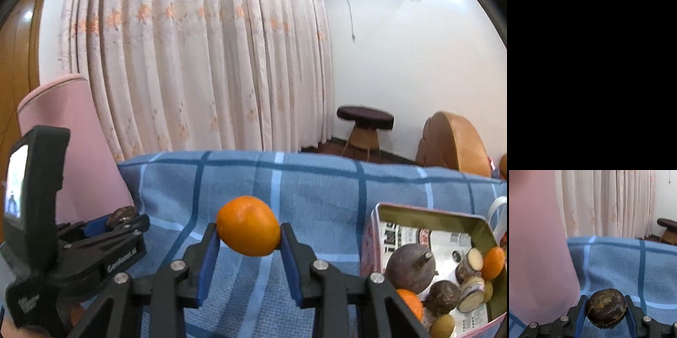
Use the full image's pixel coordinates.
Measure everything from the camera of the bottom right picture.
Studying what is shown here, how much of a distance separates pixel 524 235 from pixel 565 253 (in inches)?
2.40

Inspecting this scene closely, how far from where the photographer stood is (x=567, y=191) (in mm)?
789

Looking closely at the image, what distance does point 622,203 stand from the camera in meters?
1.210

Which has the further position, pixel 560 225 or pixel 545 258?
pixel 560 225

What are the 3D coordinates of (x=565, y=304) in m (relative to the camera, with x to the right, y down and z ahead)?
(-0.039, 0.068, 0.134)

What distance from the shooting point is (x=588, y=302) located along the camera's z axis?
10.0 centimetres

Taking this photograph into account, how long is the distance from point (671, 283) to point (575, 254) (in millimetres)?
193

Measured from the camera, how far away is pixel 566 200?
824mm

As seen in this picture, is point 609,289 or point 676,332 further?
point 609,289

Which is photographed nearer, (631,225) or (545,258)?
(545,258)

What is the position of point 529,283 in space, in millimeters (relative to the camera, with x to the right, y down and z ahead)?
(-66, 27, 93)

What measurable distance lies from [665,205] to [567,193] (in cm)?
207.2

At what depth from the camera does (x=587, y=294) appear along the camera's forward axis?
0.575ft

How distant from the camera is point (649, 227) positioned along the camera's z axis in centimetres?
208.1

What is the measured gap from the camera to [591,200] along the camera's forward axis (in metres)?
0.950

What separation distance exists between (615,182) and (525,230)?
3.901 feet

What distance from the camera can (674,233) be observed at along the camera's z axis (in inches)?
58.20

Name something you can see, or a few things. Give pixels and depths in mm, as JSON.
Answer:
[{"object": "pink lampshade", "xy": [515, 237], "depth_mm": 73}, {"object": "dark fruit", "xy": [606, 308], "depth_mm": 88}]
